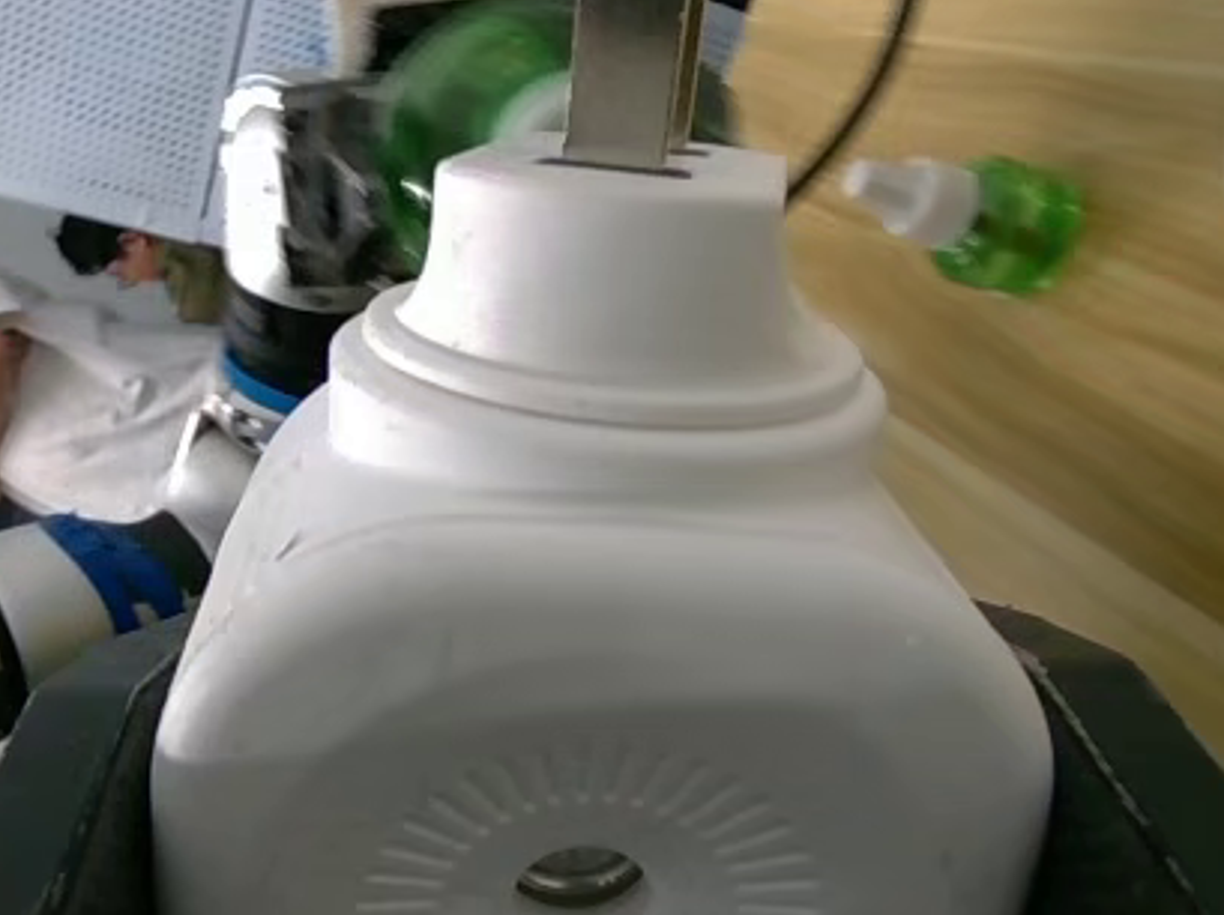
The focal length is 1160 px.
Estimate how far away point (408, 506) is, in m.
0.07
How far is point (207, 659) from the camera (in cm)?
6.7
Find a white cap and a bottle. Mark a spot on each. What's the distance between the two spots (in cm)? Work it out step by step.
White cap: at (926, 201), depth ≈ 37.8 cm
Bottle: at (1001, 222), depth ≈ 39.1 cm
Gap across the image ≈ 3.1 cm
Depth gap = 39.1 - 37.8 = 1.3 cm
Distance = √(gap across the image² + depth gap²) = √(3.1² + 1.3²) = 3.4 cm
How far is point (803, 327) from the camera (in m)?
0.07
